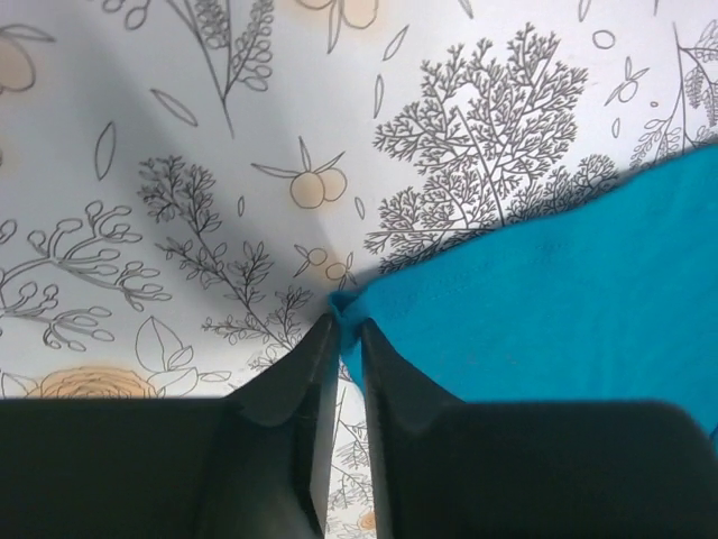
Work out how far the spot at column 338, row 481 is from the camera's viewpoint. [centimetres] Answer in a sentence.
The range from the camera to the spot at column 338, row 481 is 23.6 cm.
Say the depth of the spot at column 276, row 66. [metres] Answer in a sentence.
Along the camera's viewing axis, the spot at column 276, row 66 is 0.093 m out.
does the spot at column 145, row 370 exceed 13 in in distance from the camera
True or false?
false
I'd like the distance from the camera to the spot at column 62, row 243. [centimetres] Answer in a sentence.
From the viewpoint of this photo, the spot at column 62, row 243 is 10.6 cm away.
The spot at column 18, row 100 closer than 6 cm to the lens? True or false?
false
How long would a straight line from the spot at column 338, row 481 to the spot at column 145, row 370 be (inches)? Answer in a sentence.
The vector from the spot at column 338, row 481 to the spot at column 145, row 370 has a length of 5.4 in.
